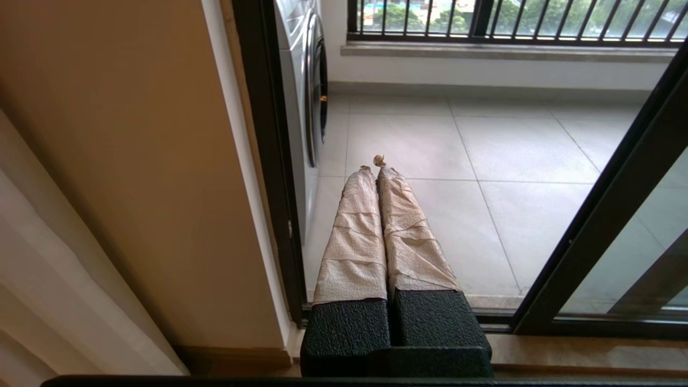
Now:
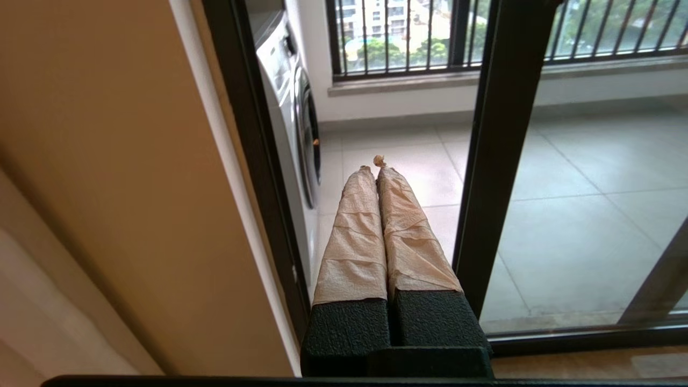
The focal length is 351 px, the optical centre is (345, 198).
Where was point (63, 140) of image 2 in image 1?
[48, 51]
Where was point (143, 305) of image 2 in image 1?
[131, 244]
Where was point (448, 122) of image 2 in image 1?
[461, 96]
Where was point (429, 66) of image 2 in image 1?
[449, 34]
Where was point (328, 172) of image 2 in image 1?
[333, 134]
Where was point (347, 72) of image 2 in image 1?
[363, 31]
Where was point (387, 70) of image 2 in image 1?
[405, 33]
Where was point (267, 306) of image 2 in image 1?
[260, 258]
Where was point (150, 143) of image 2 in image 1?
[147, 65]
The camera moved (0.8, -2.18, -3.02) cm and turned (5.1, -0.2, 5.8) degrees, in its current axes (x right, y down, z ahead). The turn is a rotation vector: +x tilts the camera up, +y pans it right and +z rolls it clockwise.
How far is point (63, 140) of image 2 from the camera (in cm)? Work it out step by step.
Match in image 1: (48, 51)
Lens distortion: small
With the camera's turn undone = (48, 51) rotated by (-5.1, 0.2, -5.8) degrees = (47, 116)
Parallax in y = 116 - 140 = -24 px
Pixels from centre = 116 - 198 = -82 px
Depth = (focal length × move down - pixels from centre × move ahead) / parallax = (351 × (-2.18) - (-82) × (-3.02)) / (-24) = (-765.18 - 247.64) / (-24) = -1012.82 / (-24) = 42.2 cm
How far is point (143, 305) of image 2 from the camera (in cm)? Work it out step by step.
Match in image 1: (131, 244)
Lens distortion: small
With the camera's turn undone = (131, 244) rotated by (-5.1, 0.2, -5.8) degrees = (136, 298)
Parallax in x = 136 - 143 = -7 px, too small to triangulate
Depth ≈ 59.5 cm
